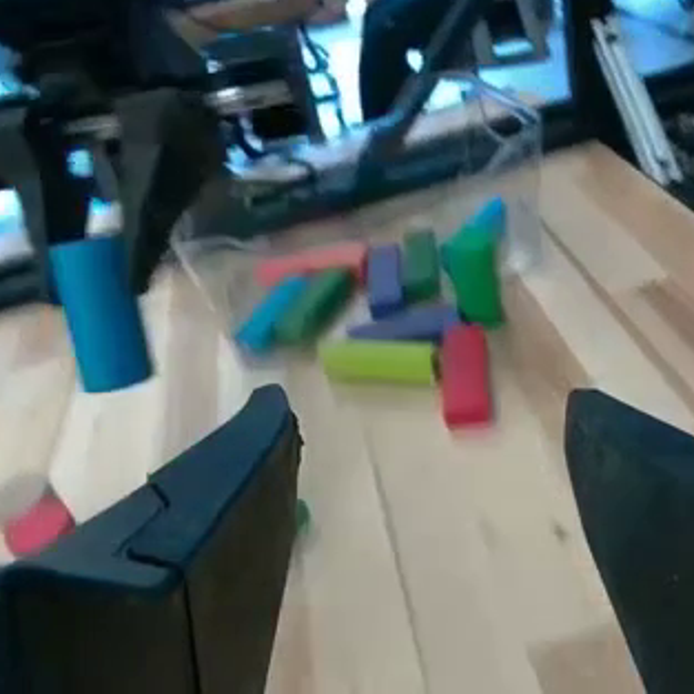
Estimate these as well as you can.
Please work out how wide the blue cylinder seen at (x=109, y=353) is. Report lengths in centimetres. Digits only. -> 2.8
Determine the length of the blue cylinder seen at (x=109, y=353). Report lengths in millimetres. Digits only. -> 60
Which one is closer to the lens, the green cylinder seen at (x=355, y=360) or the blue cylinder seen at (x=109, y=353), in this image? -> blue cylinder
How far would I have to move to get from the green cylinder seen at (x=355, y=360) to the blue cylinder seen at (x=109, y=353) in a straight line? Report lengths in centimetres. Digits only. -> 18.4
